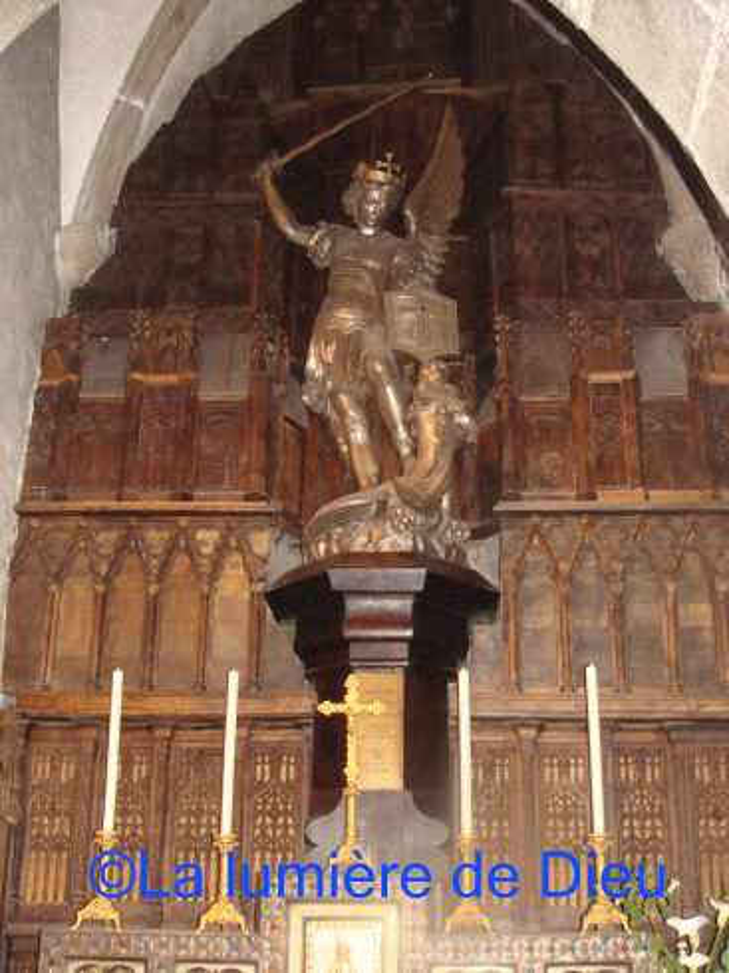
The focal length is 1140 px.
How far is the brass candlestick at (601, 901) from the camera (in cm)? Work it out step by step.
Endpoints: (600, 832), (601, 930)
True span ≈ 33.5 cm
Span in pixels = √((601 - 600)² + (930 - 832)²) = 98 px
Depth = focal length × true span / span in pixels = 1140 × 33.5 / 98 = 389.7 cm
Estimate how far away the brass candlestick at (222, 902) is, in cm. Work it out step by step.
Endpoints: (221, 833), (221, 927)
True span ≈ 34.2 cm
Span in pixels = 927 - 833 = 94 px
Depth = focal length × true span / span in pixels = 1140 × 34.2 / 94 = 414.8 cm
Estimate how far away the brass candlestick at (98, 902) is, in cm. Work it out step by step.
Endpoints: (106, 830), (105, 926)
True span ≈ 34.5 cm
Span in pixels = √((106 - 105)² + (926 - 830)²) = 96 px
Depth = focal length × true span / span in pixels = 1140 × 34.5 / 96 = 409.7 cm
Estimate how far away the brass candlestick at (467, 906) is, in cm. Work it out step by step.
Endpoints: (470, 834), (469, 930)
True span ≈ 34.7 cm
Span in pixels = √((470 - 469)² + (930 - 834)²) = 96 px
Depth = focal length × true span / span in pixels = 1140 × 34.7 / 96 = 412.1 cm
